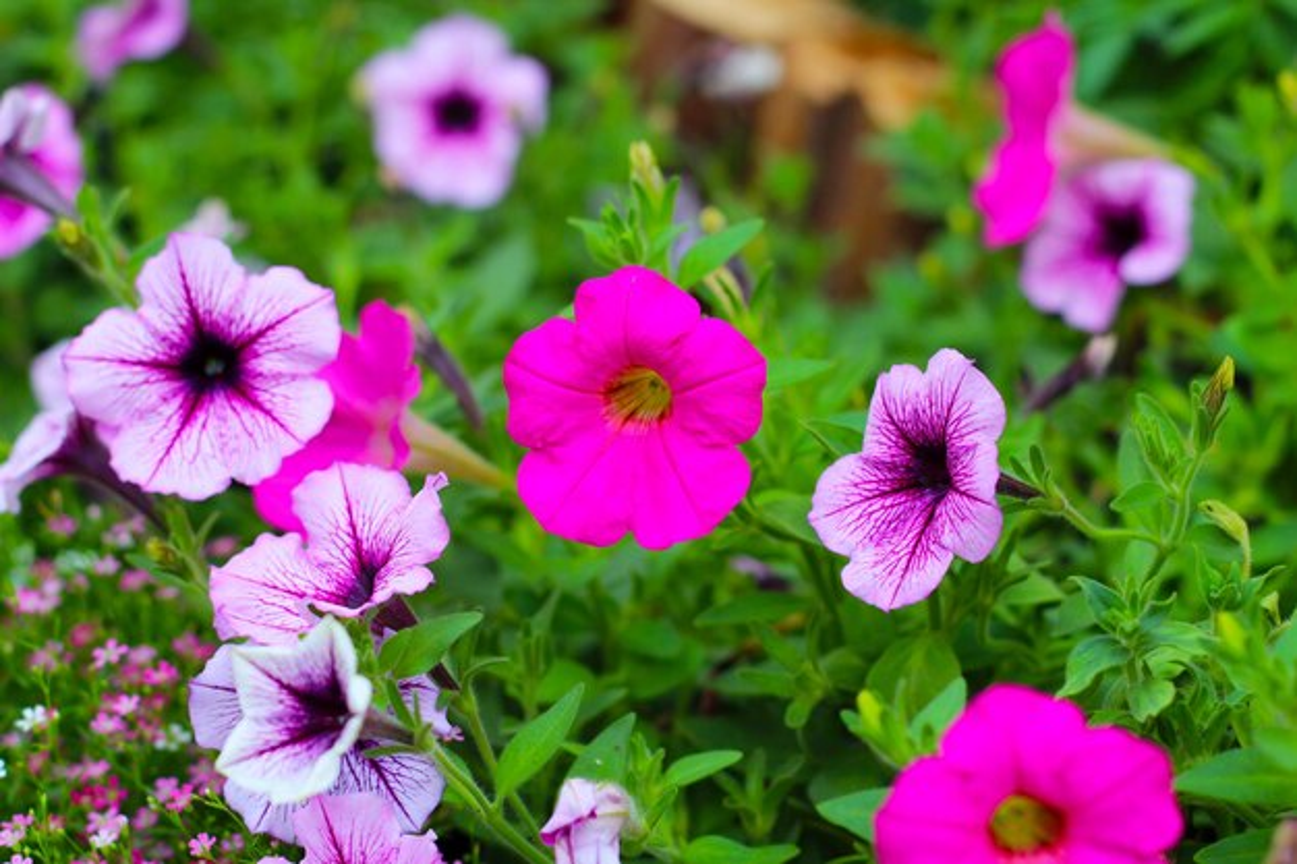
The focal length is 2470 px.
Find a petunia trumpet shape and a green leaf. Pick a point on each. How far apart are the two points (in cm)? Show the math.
Petunia trumpet shape: pixel (632, 415), depth ≈ 57.3 cm
Green leaf: pixel (535, 742), depth ≈ 54.5 cm
Difference across the image ≈ 7.5 cm
Depth difference = 57.3 - 54.5 = 2.8 cm
Distance = sqrt(difference across the image^2 + depth difference^2) = sqrt(7.5^2 + 2.8^2) = 8.0 cm
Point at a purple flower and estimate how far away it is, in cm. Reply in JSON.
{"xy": [206, 371], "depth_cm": 59.1}
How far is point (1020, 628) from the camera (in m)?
0.625
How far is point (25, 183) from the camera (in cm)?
67.0
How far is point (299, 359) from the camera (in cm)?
58.1
